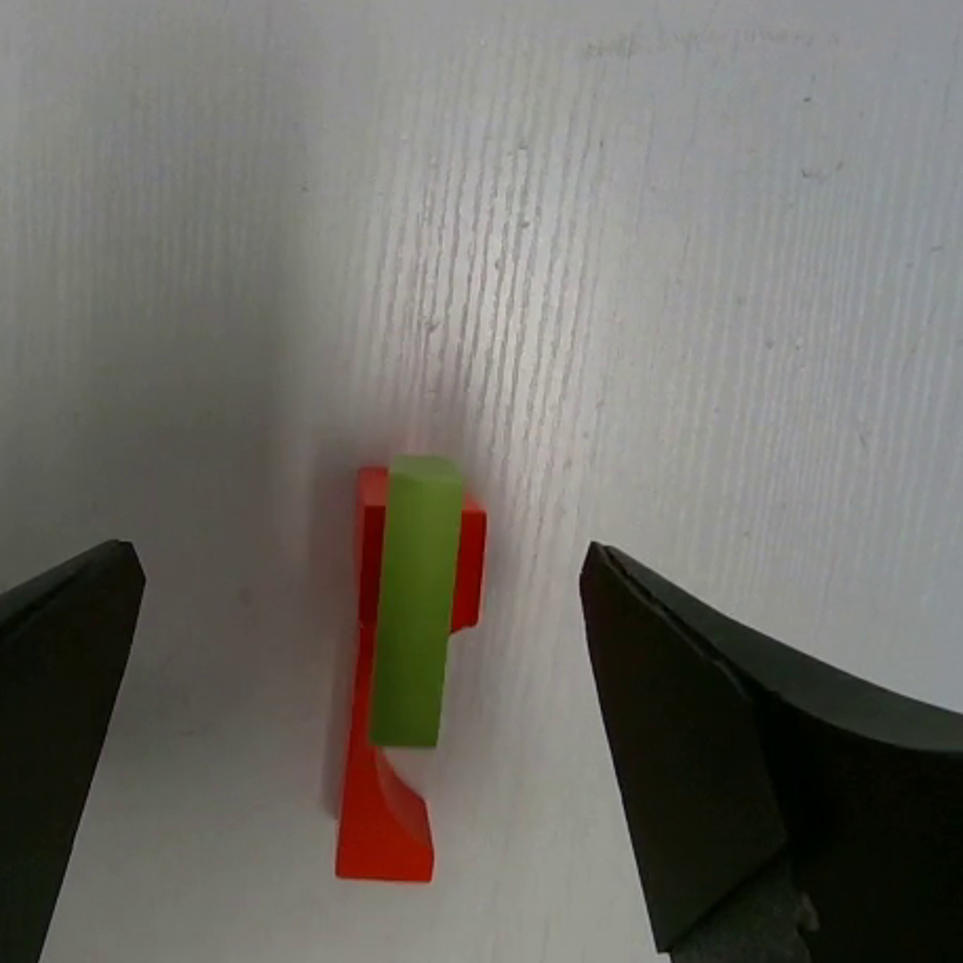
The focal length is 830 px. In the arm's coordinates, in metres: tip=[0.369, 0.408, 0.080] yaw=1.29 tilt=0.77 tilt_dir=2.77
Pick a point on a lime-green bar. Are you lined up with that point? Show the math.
Lime-green bar: pixel (420, 597)
Where the gripper would land, going straight down: (356, 544)
Offset right in the image ≈ 0.010 m
Offset up in the image ≈ -0.003 m
Image right, in the arm's axes = (cos(yaw), sin(yaw)) = (cos(1.29), sin(1.29)) = (0.277, 0.961)
Image up, in the arm's axes = (-sin(yaw), cos(yaw)) = (-0.961, 0.277)
Move = offset right · image right + offset up · image up = 0.010 · (0.277, 0.961) + (-0.003) · (-0.961, 0.277) = (0.006, 0.009) m
Goal = tip + move = (0.369, 0.408) + (0.006, 0.009) = (0.375, 0.417) m
Distance to move = √(0.006² + 0.009²) = 0.011 m
Lined up (within 0.02 m)? 0.011 < 0.02, so yes
